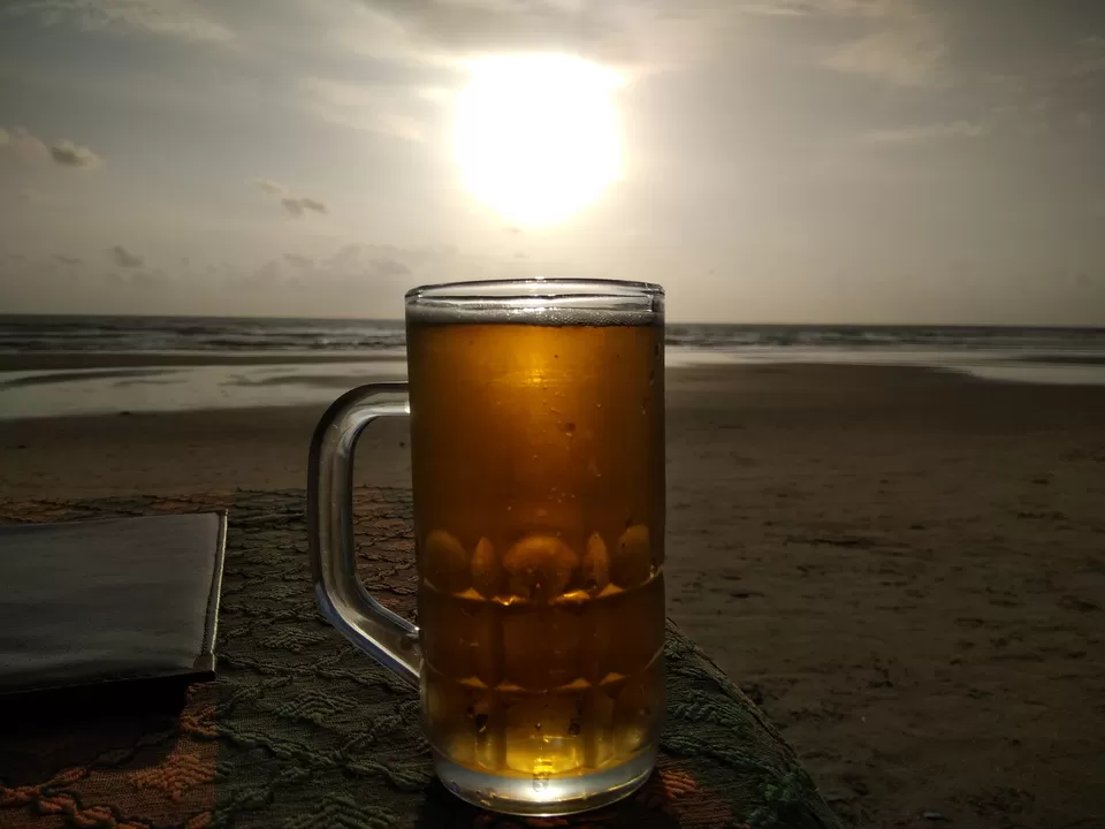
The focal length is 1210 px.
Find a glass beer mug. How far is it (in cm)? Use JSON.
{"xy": [520, 538], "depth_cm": 33.6}
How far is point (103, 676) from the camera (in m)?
0.350
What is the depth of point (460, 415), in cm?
34.3
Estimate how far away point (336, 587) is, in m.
0.379
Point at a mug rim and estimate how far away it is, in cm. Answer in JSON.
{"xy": [532, 289], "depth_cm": 34.5}
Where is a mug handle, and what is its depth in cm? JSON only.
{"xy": [340, 532], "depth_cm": 37.8}
